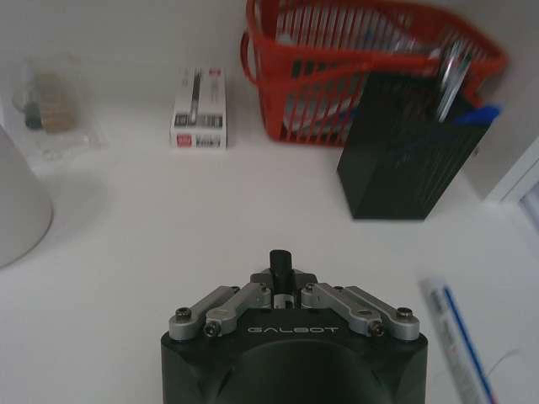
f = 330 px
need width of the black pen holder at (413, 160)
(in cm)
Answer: 9.6 cm.
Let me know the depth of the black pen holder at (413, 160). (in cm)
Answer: 25.3 cm.
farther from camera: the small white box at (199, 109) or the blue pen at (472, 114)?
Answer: The small white box.
